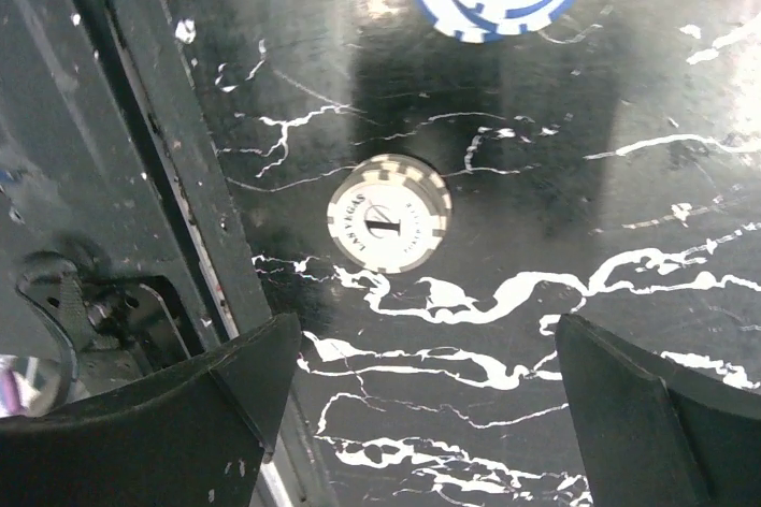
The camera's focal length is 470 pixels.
Operator: distance left right from fingers to the blue-rimmed chip located at (453, 24)?
Robot: Right by 0.8 cm
Operator: if the hand moves 4.3 cm straight ahead, does it still fall short of the blue-rimmed chip located at (453, 24)
Write 1 for yes and 0 for no.
Robot: 1
